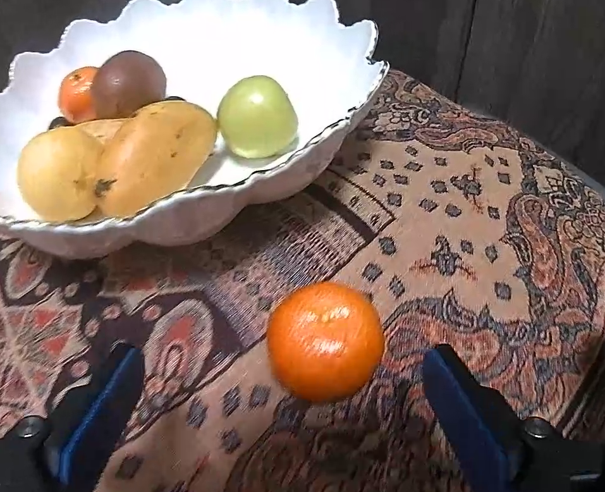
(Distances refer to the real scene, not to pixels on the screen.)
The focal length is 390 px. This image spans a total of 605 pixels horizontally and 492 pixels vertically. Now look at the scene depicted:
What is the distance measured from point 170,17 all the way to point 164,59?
1.72 inches

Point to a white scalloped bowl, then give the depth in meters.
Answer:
(337, 33), 0.240 meters

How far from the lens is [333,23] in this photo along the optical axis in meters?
0.24

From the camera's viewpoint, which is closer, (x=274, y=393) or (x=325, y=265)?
(x=274, y=393)

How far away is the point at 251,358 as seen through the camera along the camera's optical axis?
0.16 m

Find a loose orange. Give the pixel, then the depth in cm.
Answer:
(324, 340), 13.3 cm

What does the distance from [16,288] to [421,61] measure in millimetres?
406

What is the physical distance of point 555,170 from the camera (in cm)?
23.1

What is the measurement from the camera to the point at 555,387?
14.4 centimetres

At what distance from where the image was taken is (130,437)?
0.455 ft

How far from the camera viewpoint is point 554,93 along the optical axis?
28.1cm

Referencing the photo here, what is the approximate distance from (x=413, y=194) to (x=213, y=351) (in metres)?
0.14

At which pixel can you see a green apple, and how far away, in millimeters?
[258, 117], 199 millimeters

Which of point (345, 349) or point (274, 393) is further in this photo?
point (274, 393)

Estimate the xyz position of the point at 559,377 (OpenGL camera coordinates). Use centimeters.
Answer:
(12.2, -6.2, -14.7)

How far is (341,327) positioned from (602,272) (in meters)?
0.17

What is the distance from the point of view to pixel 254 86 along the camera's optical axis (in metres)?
0.20

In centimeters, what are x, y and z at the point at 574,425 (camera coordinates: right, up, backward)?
(12.5, -8.1, -13.2)

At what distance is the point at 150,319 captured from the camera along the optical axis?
17.4 cm

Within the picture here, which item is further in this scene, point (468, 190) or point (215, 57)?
point (215, 57)

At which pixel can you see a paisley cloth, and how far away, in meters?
[476, 215], 0.205 meters
